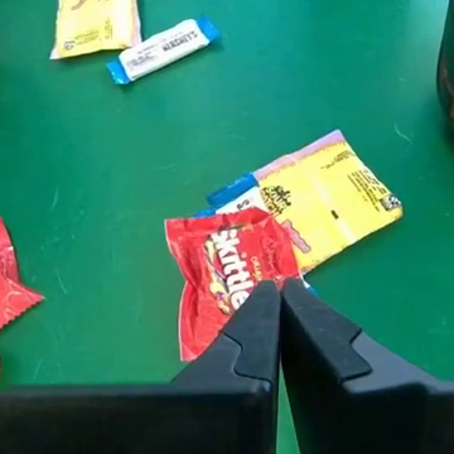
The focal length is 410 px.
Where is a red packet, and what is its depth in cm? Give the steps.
Pixel: (231, 247)
Opposite edges: (183, 289), (298, 273)
Span in pixels = √((298 - 183)² + (289 - 273)²) = 116 px
Physical span ≈ 6.5 cm
Distance from the camera = focal length · physical span / span in pixels = 410 · 6.5 / 116 = 23.0 cm
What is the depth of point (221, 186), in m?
0.279
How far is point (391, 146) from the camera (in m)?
0.272
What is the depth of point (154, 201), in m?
0.283
